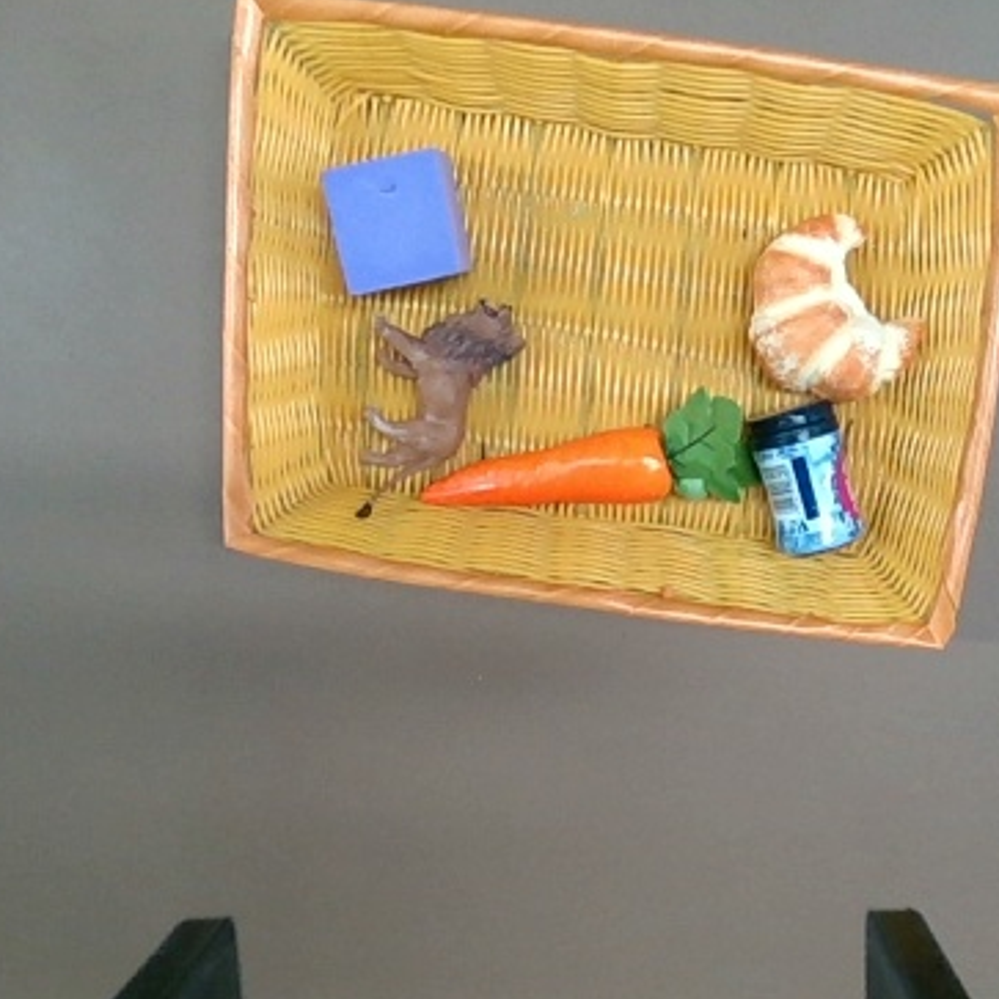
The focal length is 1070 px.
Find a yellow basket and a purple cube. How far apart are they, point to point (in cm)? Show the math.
Yellow basket: at (631, 166), depth: about 58.9 cm
Purple cube: at (397, 227), depth: about 54.0 cm
Difference in the image plane: about 12.8 cm
Depth difference = 58.9 - 54.0 = 4.9 cm
Distance = sqrt(difference in the image plane^2 + depth difference^2) = sqrt(12.8^2 + 4.9^2) = 13.7 cm
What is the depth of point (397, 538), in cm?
58.8
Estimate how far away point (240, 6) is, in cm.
51.4
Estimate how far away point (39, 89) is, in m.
0.59
